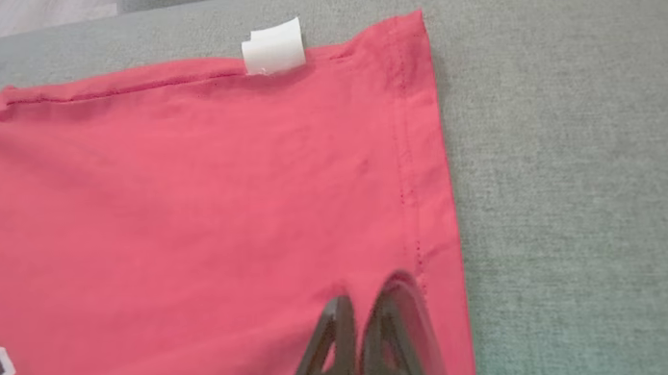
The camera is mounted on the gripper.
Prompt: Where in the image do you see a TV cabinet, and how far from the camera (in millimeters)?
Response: I don't see the TV cabinet anywhere in the frame.

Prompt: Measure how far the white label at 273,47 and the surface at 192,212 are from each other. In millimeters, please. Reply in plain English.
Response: That's roughly 80 mm.

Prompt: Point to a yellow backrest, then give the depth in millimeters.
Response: I don't see any yellow backrest in this image.

